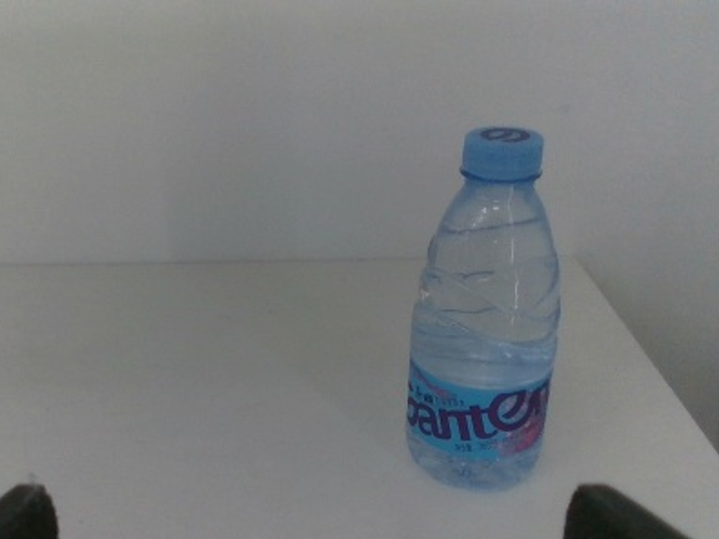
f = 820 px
Which of the blue cap at x=503, y=148 or the bottle at x=486, y=315 would throw a shadow covering more area if both stood equally far from a single light?
the bottle
Using top-left origin pixel coordinates, which of the bottle at x=486, y=315 or the blue cap at x=503, y=148 has the maximum vertical coordinate?
the bottle
